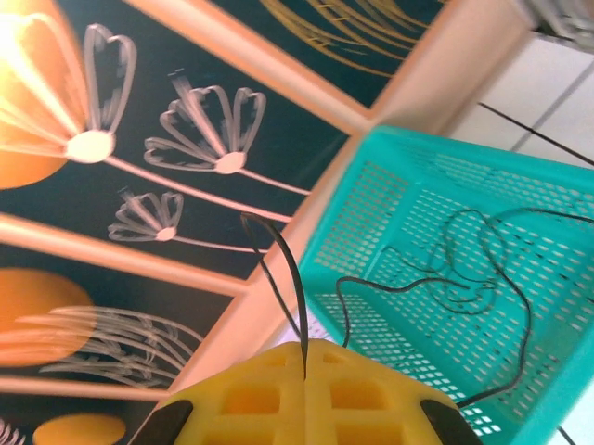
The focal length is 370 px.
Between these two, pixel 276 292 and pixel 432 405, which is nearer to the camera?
pixel 432 405

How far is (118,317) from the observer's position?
0.623 metres

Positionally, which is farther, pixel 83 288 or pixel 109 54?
pixel 83 288

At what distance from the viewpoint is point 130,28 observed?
0.381 m

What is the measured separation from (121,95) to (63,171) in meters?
0.125

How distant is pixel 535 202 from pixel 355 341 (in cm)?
25.2

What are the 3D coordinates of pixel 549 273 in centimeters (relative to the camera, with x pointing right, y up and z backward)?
(25.5, -4.8, -36.5)

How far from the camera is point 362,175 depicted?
1.710 ft

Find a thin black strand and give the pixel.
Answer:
(295, 279)

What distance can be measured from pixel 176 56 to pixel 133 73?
0.053m

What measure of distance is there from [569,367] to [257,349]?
2.027ft

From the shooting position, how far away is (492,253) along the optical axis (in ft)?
1.376

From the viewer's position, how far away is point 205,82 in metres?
0.434

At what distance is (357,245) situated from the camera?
0.558 m

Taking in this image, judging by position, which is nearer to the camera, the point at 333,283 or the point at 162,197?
the point at 162,197

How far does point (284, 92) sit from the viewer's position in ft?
1.529

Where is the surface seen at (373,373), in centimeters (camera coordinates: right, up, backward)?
(1.5, -2.9, -7.3)

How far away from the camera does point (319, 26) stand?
16.90 inches
